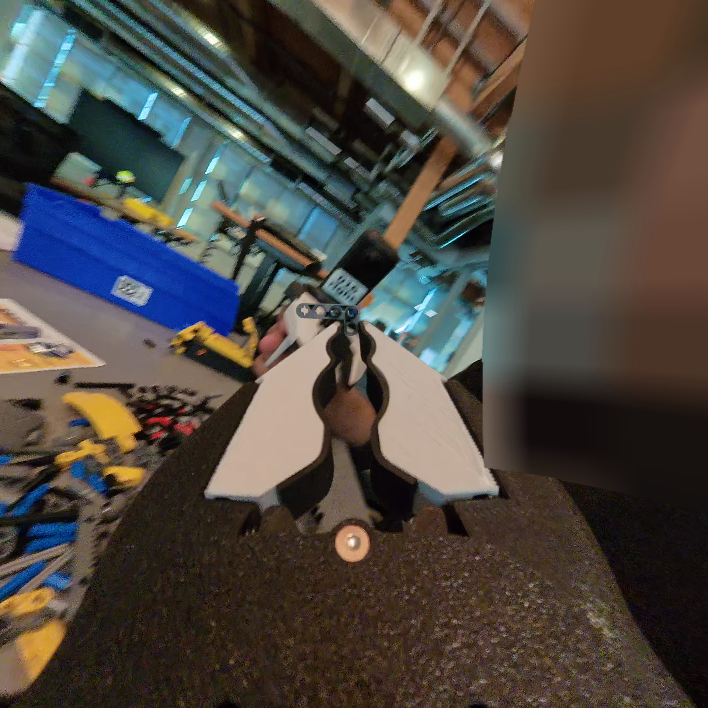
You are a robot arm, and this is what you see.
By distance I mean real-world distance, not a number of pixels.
Going straight from pixel column 358, row 5 to pixel column 190, row 486 covers 3.14 metres.
The camera sees pixel column 481, row 221 at a depth of 3.40 metres.
The distance between the lens and pixel column 358, row 5 is 2.05 metres.
In this photo, of pixel column 415, row 7 and pixel column 301, row 16, the more distant one is pixel column 415, row 7.
From the camera's viewpoint, the closer of pixel column 47, row 61 and pixel column 190, row 486 is pixel column 190, row 486.
The picture puts pixel column 264, row 510 at a depth of 0.06 metres.
In the real scene, pixel column 264, row 510 and pixel column 47, row 61 are separated by 7.84 metres, point to point.
